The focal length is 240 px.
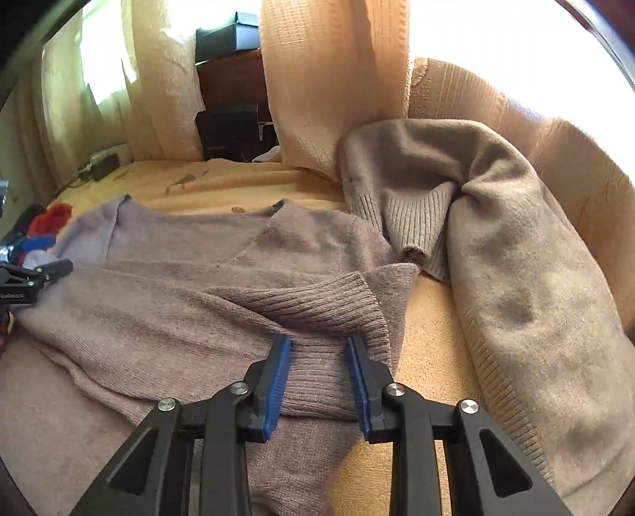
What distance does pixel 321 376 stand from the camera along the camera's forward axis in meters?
0.116

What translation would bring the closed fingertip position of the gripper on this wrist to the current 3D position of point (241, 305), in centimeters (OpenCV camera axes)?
(-4.6, -2.2, 0.2)

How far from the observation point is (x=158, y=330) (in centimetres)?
12.1

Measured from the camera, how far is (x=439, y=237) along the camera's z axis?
16.3 cm

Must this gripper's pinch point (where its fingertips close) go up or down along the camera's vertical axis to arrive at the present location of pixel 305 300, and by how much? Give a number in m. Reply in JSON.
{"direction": "up", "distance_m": 0.025}

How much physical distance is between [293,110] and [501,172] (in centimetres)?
18.8

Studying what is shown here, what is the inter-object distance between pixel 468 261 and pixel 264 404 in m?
0.137

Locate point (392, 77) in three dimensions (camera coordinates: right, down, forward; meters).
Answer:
(0.065, -0.182, 0.159)

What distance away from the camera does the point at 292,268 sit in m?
0.162

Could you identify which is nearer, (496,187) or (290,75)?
(496,187)

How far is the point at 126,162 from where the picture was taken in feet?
1.222

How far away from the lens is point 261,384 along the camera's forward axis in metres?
0.078

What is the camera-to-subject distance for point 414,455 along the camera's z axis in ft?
0.153

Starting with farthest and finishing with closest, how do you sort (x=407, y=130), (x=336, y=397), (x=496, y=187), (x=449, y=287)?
(x=407, y=130) > (x=449, y=287) > (x=496, y=187) > (x=336, y=397)

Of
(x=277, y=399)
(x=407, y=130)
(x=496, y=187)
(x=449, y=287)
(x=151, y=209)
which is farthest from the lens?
(x=151, y=209)

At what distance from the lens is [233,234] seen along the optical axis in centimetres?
19.0

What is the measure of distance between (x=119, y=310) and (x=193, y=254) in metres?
0.076

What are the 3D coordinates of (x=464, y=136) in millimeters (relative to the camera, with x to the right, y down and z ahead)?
(120, -119, 153)

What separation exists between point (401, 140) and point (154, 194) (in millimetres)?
296

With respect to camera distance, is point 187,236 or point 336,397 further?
point 187,236

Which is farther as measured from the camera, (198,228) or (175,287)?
(198,228)

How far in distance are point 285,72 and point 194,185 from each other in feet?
0.543

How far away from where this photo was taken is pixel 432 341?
0.135 meters

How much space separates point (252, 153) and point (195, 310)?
249 mm

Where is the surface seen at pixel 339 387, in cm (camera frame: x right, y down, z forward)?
(0.9, 5.3, 11.1)

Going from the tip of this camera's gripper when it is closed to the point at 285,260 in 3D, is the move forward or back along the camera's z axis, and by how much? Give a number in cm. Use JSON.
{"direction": "forward", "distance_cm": 3.9}

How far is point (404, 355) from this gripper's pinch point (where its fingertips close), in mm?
47
